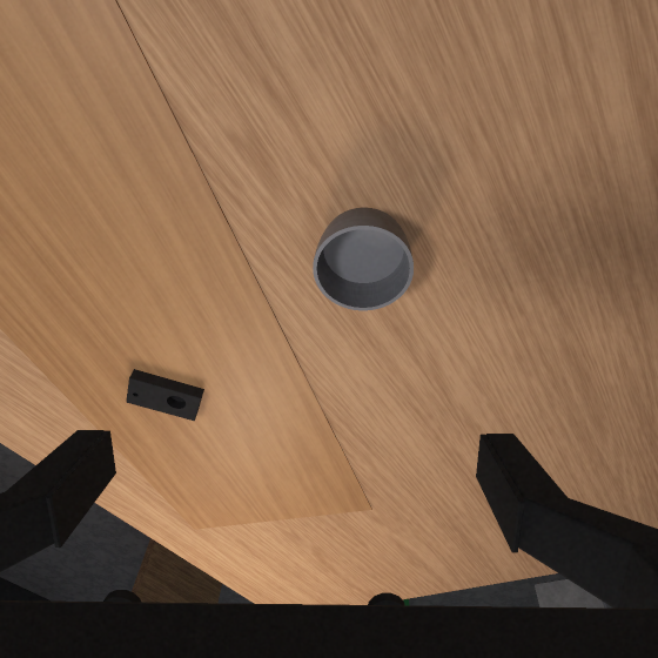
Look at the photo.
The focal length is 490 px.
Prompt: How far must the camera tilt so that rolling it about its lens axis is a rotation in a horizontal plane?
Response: 40 deg

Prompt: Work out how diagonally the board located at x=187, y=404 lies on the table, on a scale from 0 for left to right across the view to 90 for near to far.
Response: 20 deg

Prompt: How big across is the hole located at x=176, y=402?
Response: 0.018 m

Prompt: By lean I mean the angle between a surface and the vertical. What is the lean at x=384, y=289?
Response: 6 deg

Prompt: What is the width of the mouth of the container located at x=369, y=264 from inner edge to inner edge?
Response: 0.063 m

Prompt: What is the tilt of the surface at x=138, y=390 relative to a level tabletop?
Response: 1 deg

